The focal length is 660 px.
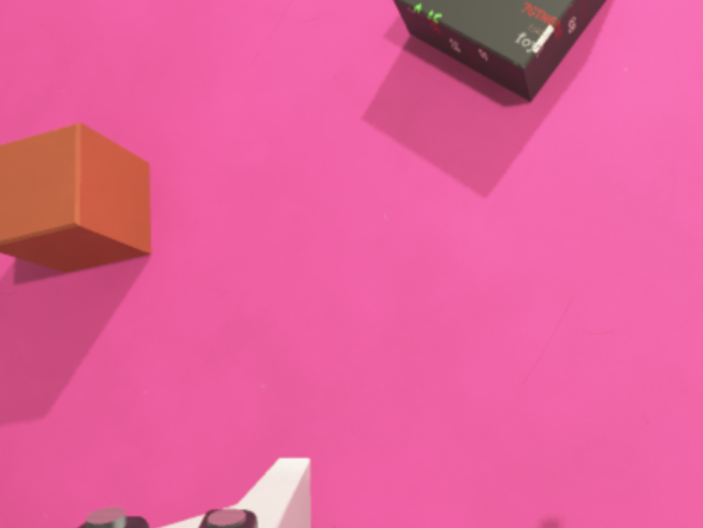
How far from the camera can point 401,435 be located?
23.6 centimetres

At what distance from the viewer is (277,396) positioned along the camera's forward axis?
258mm

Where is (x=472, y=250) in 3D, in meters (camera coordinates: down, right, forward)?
(-0.005, 0.046, 0.244)

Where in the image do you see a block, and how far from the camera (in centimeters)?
(68, 201), 26.2 centimeters

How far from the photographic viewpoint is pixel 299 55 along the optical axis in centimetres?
29.4

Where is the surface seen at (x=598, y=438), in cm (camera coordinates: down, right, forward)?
(5.9, 8.3, 21.1)

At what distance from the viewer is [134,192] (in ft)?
0.962

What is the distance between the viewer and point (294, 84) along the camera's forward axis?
0.292 m

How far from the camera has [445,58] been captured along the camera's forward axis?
0.878 ft

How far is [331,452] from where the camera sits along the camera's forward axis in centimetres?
24.5

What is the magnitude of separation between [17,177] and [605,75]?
0.756 feet

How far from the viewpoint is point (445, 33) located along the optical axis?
247 mm
